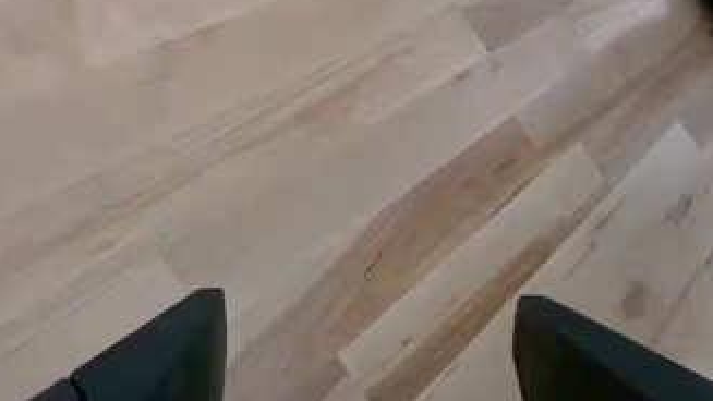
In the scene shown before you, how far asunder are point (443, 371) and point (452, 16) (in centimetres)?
25.2

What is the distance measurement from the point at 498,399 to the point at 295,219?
151 mm

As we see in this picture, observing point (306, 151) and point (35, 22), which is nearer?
point (35, 22)

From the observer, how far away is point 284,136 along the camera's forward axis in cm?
37.8

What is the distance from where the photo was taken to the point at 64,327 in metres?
0.277

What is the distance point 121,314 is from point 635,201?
0.398m

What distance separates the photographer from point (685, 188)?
1.926ft

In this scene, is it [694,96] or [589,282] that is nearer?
[589,282]

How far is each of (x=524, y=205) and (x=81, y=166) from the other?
0.280 metres

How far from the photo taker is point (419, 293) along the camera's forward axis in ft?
1.276

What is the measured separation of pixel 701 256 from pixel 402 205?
29.0cm

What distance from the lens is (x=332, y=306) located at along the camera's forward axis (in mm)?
354

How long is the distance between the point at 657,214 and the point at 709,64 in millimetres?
241

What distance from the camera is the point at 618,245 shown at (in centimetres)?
50.7

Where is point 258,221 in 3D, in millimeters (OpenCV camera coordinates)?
(-49, 10, 349)

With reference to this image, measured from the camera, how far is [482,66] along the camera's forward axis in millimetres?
498

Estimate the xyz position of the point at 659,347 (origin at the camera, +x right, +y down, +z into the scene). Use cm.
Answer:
(20.4, 10.0, 48.8)

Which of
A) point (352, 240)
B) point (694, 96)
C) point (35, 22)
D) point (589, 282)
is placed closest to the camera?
point (35, 22)

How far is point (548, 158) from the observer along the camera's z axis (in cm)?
50.0

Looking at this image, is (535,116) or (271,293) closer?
(271,293)

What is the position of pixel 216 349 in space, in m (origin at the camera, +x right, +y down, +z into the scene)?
(-0.019, 0.021, 0.096)

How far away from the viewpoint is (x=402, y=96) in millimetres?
440

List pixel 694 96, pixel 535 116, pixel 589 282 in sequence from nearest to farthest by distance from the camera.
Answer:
pixel 589 282 → pixel 535 116 → pixel 694 96
